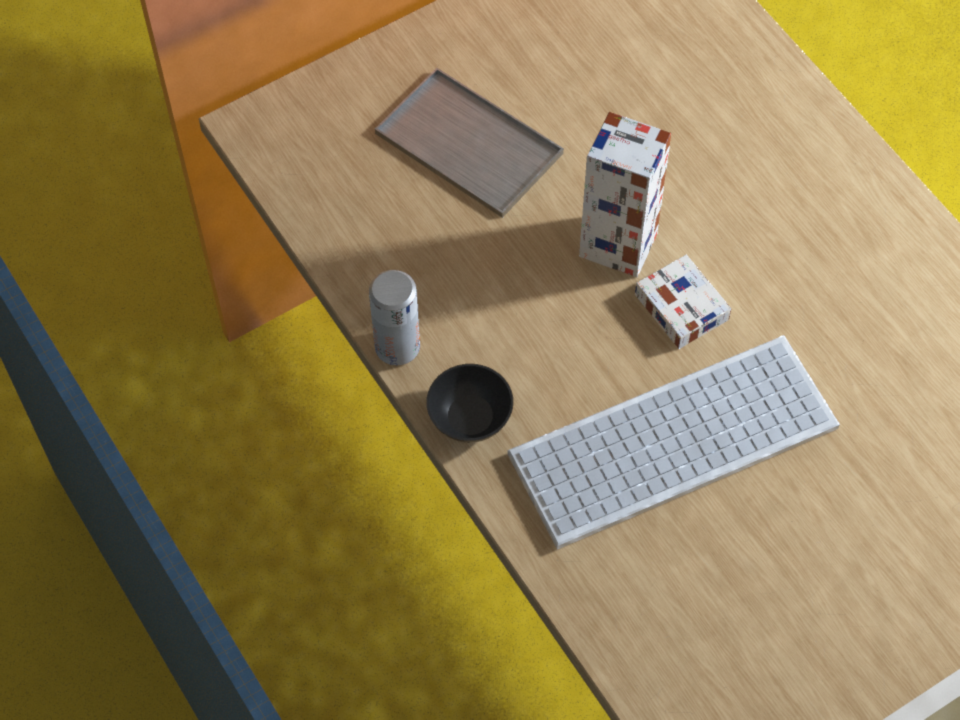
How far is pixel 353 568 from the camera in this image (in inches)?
109.76

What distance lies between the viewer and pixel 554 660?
8.910 ft

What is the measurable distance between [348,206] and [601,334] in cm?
35.6

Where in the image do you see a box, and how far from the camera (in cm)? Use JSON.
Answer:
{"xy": [623, 193], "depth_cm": 211.5}

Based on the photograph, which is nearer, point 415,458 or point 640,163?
point 640,163

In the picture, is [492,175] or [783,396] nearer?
[783,396]

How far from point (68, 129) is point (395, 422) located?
79.9cm

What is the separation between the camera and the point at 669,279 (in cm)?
221.8

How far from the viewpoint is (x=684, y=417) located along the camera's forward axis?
214.0cm

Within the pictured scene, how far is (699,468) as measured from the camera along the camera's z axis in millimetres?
2108

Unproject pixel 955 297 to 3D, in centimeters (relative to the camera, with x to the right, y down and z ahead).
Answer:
(56.7, -7.5, 223.6)

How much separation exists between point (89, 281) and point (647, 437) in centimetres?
124.4

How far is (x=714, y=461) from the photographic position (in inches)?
83.18

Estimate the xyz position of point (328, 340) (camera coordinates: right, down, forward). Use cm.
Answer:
(-24.1, -3.1, 297.9)

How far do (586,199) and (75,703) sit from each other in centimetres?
111.2

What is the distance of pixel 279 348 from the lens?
2972 mm

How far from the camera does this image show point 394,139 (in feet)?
7.709

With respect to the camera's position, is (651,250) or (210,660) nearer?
(210,660)
